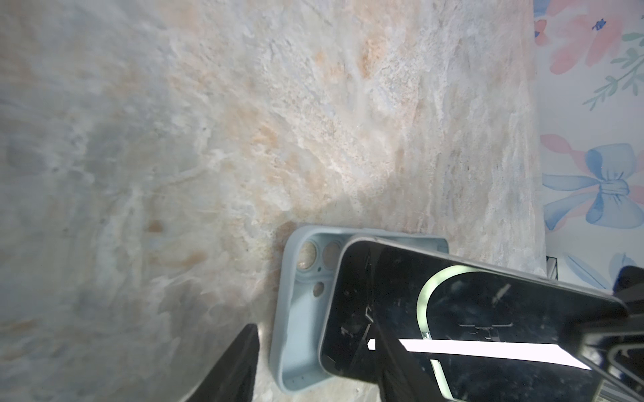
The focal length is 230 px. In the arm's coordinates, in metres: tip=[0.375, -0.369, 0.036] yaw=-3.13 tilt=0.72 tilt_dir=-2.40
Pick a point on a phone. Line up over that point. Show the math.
Phone: pixel (437, 295)
Spot straight below the gripper: (292, 317)
Error right in the picture ≈ 0.061 m
Error up in the picture ≈ 0.009 m
Picture right, in the arm's axes = (cos(yaw), sin(yaw)) = (cos(-3.13), sin(-3.13)) = (-1.000, -0.012)
Picture up, in the arm's axes = (-sin(yaw), cos(yaw)) = (0.012, -1.000)
Move = error right × picture right + error up × picture up = 0.061 × (-1.000, -0.012) + 0.009 × (0.012, -1.000) = (-0.061, -0.010) m
New position = tip + move = (0.375, -0.369) + (-0.061, -0.010) = (0.314, -0.379) m
Length of the move = √((-0.061)² + (-0.010)²) = 0.062 m
Lined up before the move (within 0.02 m)? 0.062 ≥ 0.02, so no
